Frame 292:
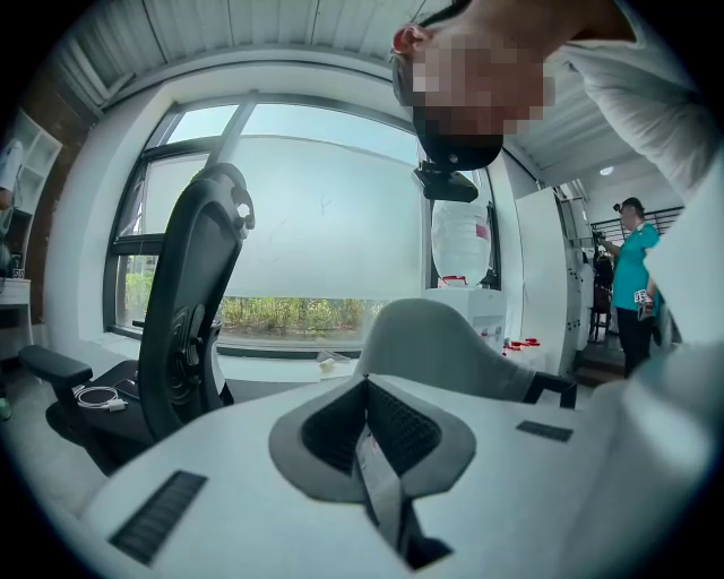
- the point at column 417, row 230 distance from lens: 129.6 centimetres
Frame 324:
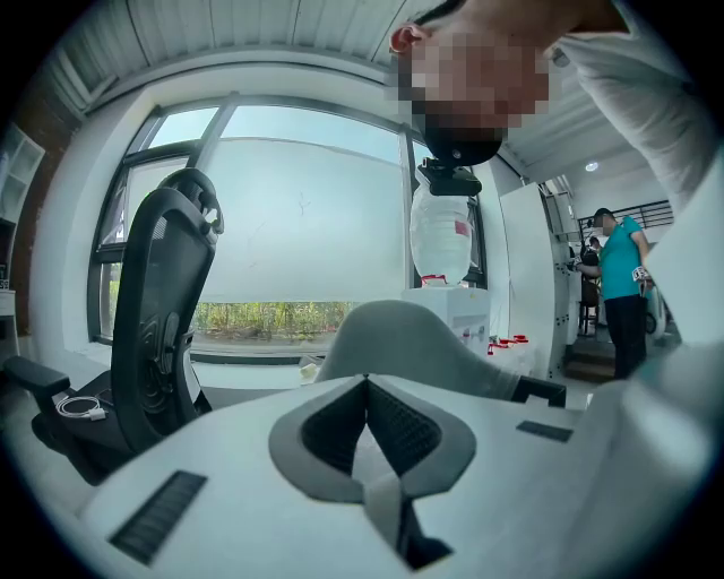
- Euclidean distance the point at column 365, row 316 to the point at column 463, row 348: 26.1 centimetres
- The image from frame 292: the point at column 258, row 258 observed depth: 97.4 centimetres
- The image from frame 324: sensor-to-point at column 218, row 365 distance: 77.4 centimetres
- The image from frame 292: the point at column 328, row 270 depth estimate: 110.1 centimetres
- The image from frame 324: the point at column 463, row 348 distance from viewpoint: 38.0 centimetres
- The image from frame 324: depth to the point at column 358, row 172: 118.6 centimetres
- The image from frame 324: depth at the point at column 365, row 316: 38.0 centimetres
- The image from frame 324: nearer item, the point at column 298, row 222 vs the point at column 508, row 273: the point at column 298, row 222
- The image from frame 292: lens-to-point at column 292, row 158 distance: 101.9 centimetres
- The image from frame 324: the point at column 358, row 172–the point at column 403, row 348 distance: 134.8 centimetres
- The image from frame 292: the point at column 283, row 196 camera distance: 101.3 centimetres
